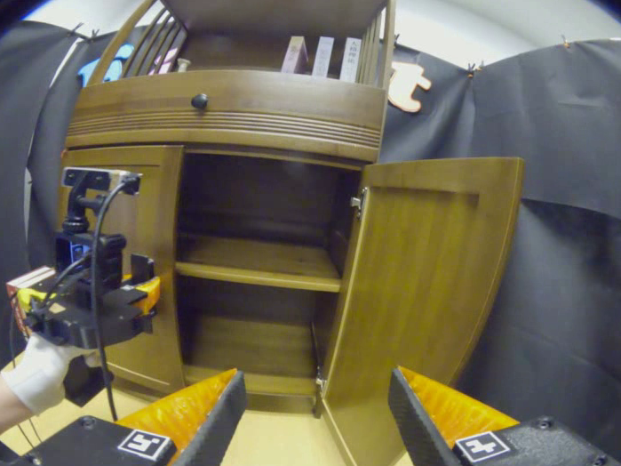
Question: Please report the distance between the lens and the wooden shelf @ (258, 262).
a) 278 millimeters b) 540 millimeters c) 2035 millimeters d) 1048 millimeters
Answer: b

Question: Please report the distance between the lens and the spot at (458, 308).
a) 190 millimeters b) 113 millimeters c) 68 millimeters
Answer: a

Question: Please report the distance between the lens and the spot at (364, 286).
a) 382 millimeters b) 185 millimeters c) 785 millimeters d) 90 millimeters
Answer: a

